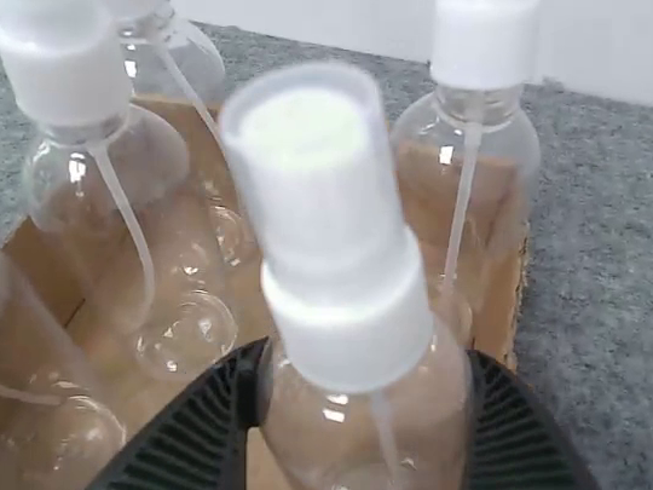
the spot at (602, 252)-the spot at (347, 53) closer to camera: the spot at (602, 252)
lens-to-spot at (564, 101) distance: 11.3 in
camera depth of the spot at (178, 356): 8.0 in
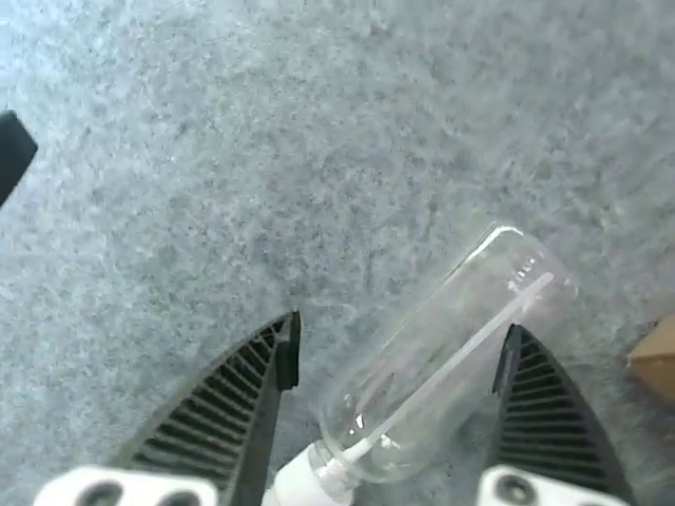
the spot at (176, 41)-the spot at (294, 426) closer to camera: the spot at (294, 426)
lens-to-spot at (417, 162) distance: 8.8 in
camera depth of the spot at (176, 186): 9.1 in
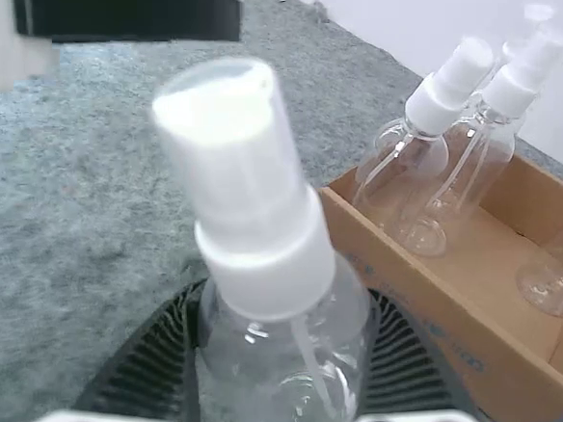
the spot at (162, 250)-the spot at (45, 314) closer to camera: the spot at (45, 314)
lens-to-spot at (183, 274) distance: 9.4 in
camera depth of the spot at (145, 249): 9.6 in
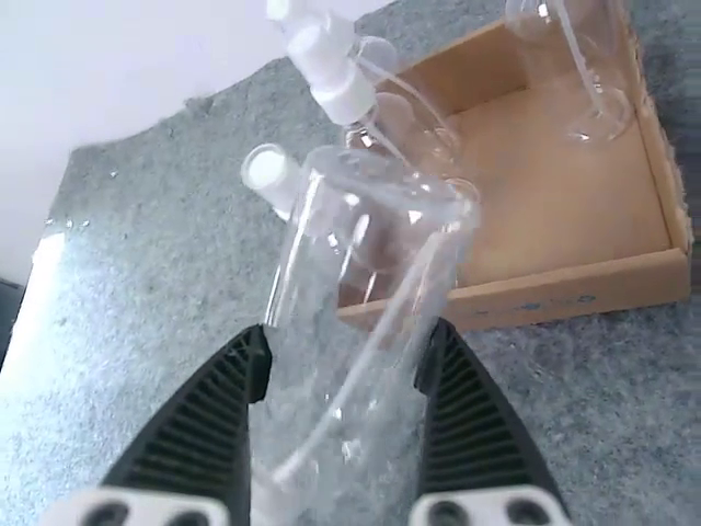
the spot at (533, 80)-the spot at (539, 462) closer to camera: the spot at (539, 462)
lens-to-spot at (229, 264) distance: 16.2 in
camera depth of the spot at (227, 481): 3.4 in
